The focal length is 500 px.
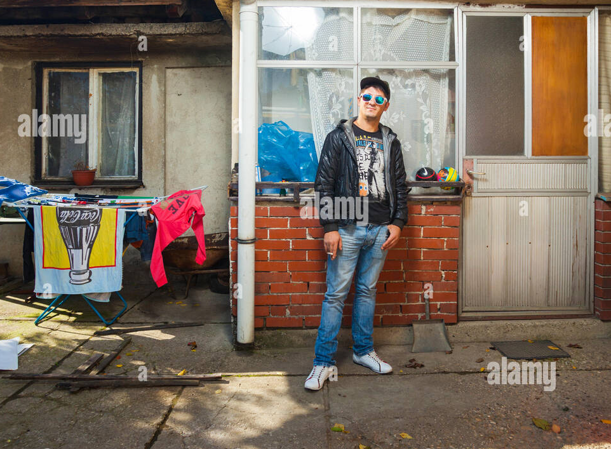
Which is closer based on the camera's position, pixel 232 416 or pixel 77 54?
pixel 232 416

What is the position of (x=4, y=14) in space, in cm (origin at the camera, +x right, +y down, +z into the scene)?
(-374, -262, 657)

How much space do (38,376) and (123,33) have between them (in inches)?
170

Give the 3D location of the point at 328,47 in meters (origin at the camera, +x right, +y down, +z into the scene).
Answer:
(0.23, -1.69, 4.85)

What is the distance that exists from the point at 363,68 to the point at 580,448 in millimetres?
3615

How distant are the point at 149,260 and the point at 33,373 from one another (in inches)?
70.6

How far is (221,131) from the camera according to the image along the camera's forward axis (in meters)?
7.02

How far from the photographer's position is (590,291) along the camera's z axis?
15.8ft

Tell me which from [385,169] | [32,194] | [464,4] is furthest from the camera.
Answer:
[32,194]

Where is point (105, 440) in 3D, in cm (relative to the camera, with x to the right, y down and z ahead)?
(-122, 132, 311)

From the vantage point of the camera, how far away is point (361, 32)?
483 cm

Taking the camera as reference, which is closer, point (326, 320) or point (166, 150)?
point (326, 320)

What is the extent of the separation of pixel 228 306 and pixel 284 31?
3.18 meters

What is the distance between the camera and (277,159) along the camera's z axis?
4809 mm

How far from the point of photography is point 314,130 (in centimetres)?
485

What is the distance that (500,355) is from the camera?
4.32 m

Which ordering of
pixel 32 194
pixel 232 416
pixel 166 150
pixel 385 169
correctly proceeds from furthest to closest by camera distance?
pixel 166 150 → pixel 32 194 → pixel 385 169 → pixel 232 416

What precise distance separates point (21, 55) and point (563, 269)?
7412 mm

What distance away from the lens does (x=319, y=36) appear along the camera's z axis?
15.9 feet

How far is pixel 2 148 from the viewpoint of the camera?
23.7 feet

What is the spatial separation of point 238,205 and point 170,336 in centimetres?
160

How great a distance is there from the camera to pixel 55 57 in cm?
722

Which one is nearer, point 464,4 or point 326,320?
point 326,320
